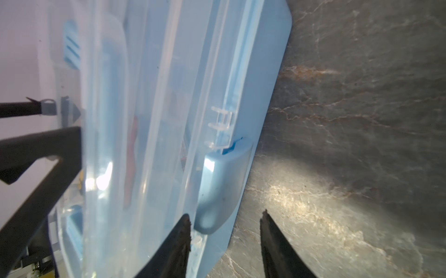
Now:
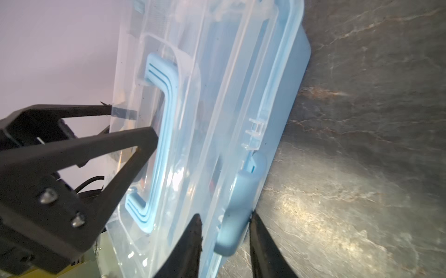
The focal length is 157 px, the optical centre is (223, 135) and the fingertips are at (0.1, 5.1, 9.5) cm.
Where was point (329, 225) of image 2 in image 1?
[320, 227]
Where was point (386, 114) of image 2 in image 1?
[383, 93]
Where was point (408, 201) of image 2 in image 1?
[410, 196]
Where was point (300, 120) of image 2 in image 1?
[283, 107]
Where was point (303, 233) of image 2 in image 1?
[291, 236]
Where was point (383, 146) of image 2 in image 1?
[380, 132]
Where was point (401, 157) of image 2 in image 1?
[402, 144]
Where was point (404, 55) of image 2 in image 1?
[404, 17]
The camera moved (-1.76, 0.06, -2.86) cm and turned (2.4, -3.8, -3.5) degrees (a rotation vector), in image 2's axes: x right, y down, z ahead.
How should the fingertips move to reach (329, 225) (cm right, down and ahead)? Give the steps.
In image 1: (320, 227)
Lens distortion: small
Corrected for the turn = (320, 227) rotated by (-2.4, 3.8, 3.5) degrees = (331, 247)
Shift in y = 247 - 225 = 22 px
Pixels from centre = 247 - 135 = 112 px
Depth = (focal length * move down - pixels from centre * move ahead) / shift = (157 * 0.06 - 112 * (-2.86)) / 22 = (9.42 - (-320.32)) / 22 = 329.74 / 22 = 15.0 cm
Right of the camera ≈ 10.2 cm
Down from the camera ≈ 8.1 cm
Offset = (right, down, depth) - fingertips = (10.2, 8.1, 15.0) - (0.1, 5.1, 9.5) = (10.1, 3.0, 5.5) cm
Between the fingers? no
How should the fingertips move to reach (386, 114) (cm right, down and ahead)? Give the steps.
In image 1: (383, 93)
Lens distortion: small
Corrected for the turn = (383, 93) rotated by (-2.4, 3.8, 3.5) degrees = (406, 108)
Shift in x = 406 - 386 = 20 px
Pixels from centre = 406 - 223 = 183 px
Depth = (focal length * move right - pixels from centre * move ahead) / shift = (157 * (-1.76) - 183 * (-2.86)) / 20 = (-276.32 - (-523.38)) / 20 = 247.06 / 20 = 12.4 cm
Right of the camera ≈ 13.0 cm
Down from the camera ≈ -1.5 cm
Offset = (right, down, depth) - fingertips = (13.0, -1.5, 12.4) - (0.1, 5.1, 9.5) = (12.9, -6.6, 2.9) cm
Between the fingers? no
